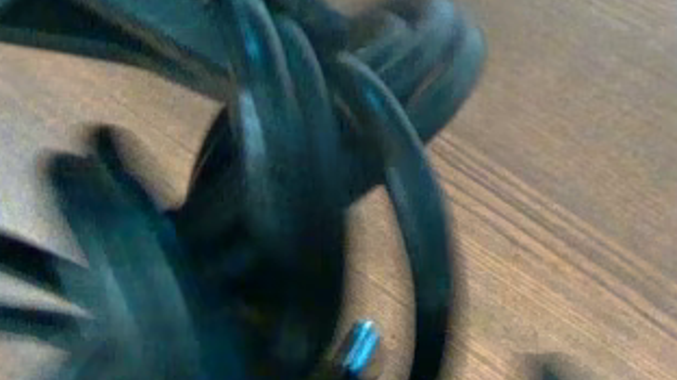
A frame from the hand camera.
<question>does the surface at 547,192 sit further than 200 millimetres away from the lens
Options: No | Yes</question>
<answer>Yes</answer>
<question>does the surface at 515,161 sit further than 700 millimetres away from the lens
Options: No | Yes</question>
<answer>No</answer>
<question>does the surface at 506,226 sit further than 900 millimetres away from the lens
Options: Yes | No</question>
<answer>No</answer>
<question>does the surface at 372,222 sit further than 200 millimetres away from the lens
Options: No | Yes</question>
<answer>Yes</answer>
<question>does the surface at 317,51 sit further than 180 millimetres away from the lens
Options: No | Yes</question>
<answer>No</answer>
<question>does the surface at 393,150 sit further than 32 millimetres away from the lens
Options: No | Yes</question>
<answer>Yes</answer>
